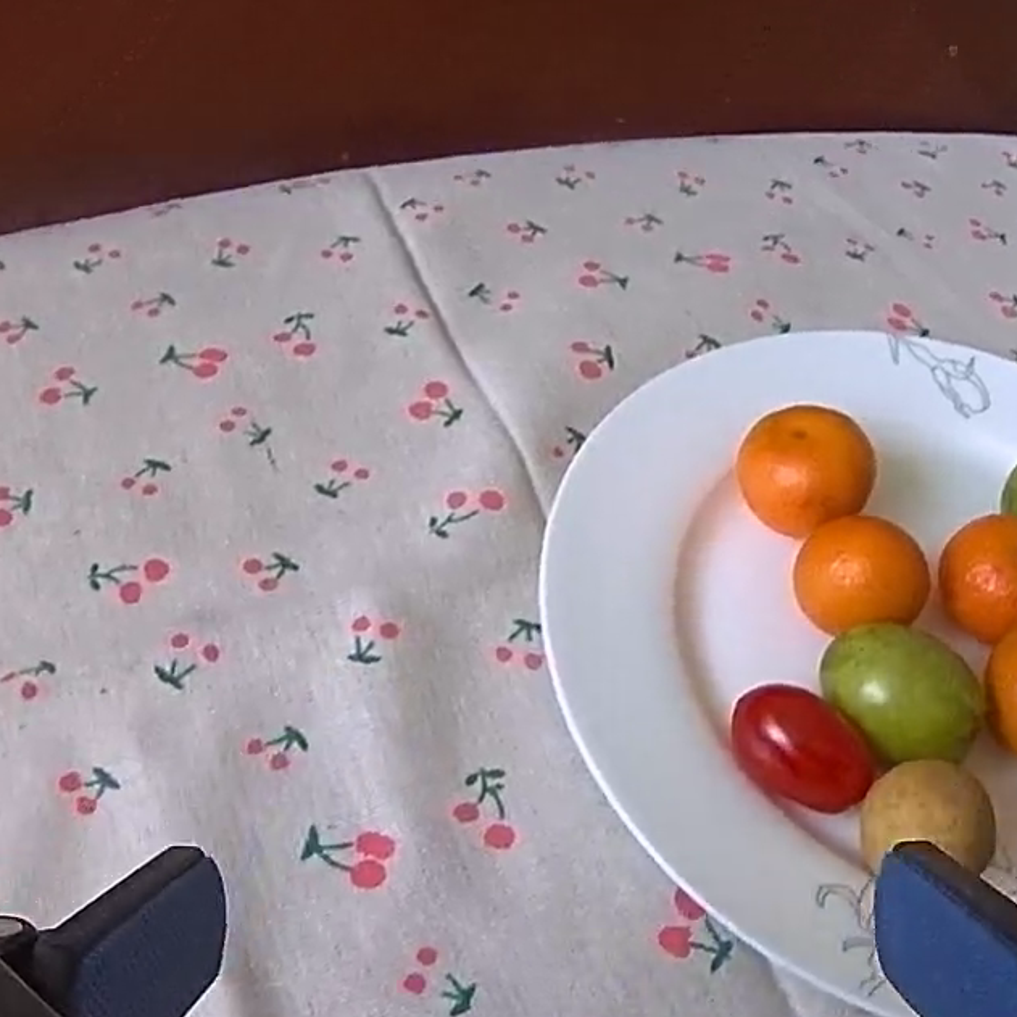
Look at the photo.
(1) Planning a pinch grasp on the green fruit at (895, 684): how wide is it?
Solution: 35 millimeters.
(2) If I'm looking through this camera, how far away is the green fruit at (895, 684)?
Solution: 232 millimeters.
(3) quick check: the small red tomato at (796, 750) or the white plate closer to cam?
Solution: The small red tomato.
